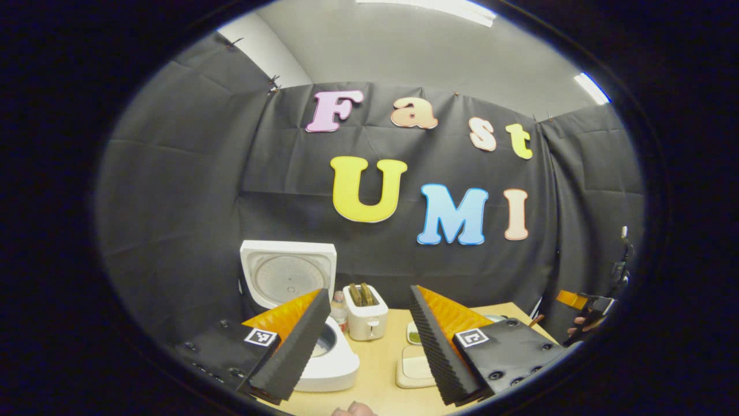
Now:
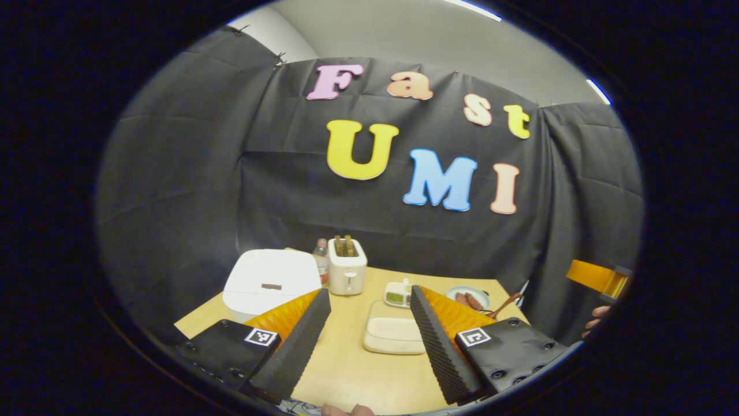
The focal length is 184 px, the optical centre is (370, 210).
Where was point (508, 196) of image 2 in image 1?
[520, 221]
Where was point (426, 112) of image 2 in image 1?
[433, 142]
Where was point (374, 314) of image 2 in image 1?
[402, 356]
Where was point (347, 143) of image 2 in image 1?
[354, 182]
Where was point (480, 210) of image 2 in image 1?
[494, 240]
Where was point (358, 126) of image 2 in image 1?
[364, 162]
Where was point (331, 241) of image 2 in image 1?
[346, 289]
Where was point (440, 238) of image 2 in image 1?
[457, 274]
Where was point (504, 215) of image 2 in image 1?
[517, 241]
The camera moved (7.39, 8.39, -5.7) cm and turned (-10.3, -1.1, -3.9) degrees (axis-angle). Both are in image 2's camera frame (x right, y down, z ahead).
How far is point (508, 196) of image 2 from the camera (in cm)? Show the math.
Same point in image 1: (520, 221)
Lens distortion: too large to triangulate
Estimated depth ~ 85.6 cm
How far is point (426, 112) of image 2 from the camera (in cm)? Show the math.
Same point in image 1: (433, 142)
Lens distortion: too large to triangulate
Estimated depth ~ 85.4 cm
